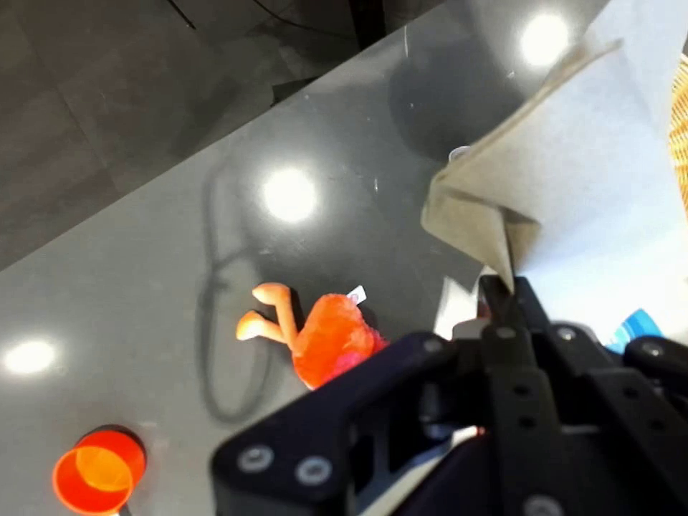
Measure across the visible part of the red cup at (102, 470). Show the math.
Real span ≈ 7.2 cm
Edges: (69, 450), (132, 490)
Span in the image = √((132 - 69)² + (490 - 450)²) = 75 px
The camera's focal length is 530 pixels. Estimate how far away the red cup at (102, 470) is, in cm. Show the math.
Depth = focal length · real span / span in the image = 530 · 7.2 / 75 = 50.9 cm
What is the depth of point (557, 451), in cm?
8.0
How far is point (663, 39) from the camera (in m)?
0.14
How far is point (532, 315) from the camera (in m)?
0.14
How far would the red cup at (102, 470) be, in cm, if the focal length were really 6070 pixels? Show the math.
Depth = focal length · real span / span in the image = 6070 · 7.2 / 75 = 582.7 cm
